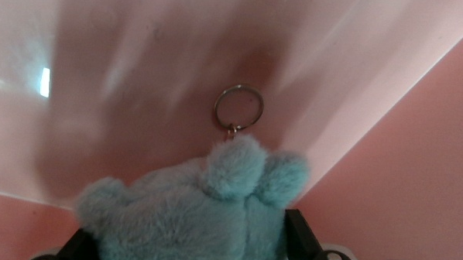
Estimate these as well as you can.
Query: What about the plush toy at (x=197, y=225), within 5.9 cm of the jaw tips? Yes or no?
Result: Yes.
